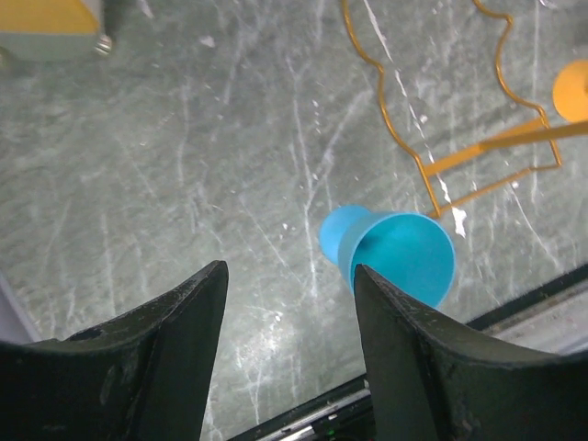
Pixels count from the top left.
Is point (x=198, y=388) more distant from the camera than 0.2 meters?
No
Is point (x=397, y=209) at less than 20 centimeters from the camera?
No
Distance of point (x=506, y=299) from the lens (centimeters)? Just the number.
45.3
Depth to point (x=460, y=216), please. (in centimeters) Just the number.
43.7
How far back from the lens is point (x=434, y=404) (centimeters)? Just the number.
6.6
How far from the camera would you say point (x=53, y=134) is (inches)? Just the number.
15.4
